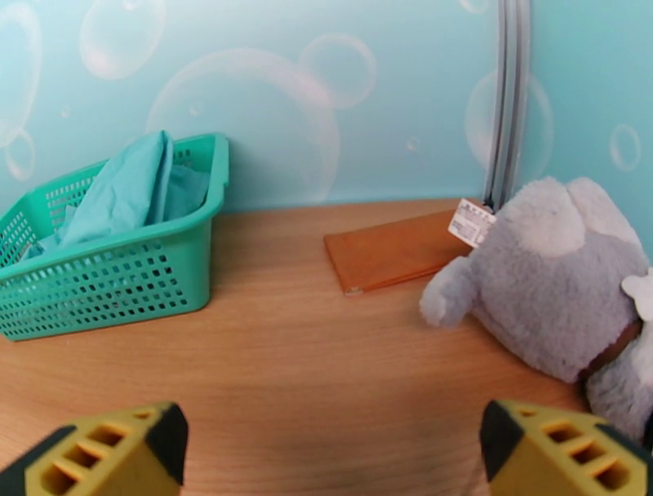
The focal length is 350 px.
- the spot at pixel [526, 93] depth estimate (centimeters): 37.8
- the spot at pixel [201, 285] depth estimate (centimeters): 27.1
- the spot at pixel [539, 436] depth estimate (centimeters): 6.5
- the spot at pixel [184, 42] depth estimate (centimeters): 34.5
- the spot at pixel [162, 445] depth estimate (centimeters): 7.3
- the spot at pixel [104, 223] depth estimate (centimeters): 23.6
